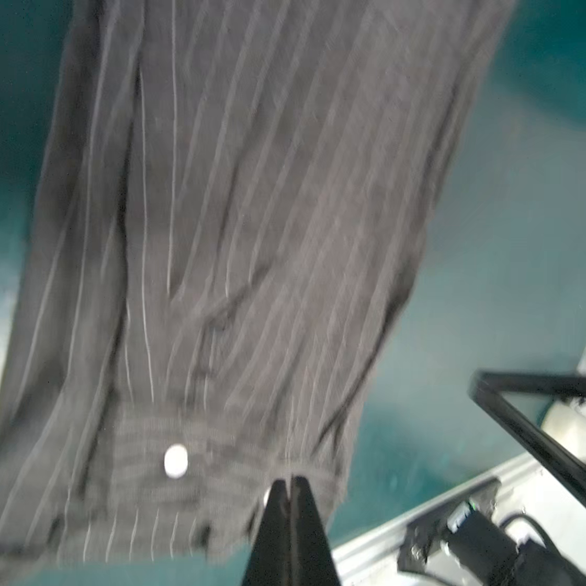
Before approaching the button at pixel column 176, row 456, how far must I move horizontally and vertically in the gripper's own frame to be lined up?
left by 59mm, down by 64mm

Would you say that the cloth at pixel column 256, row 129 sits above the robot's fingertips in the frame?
yes

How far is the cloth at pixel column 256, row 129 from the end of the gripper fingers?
141mm

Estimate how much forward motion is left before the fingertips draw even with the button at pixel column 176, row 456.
74mm

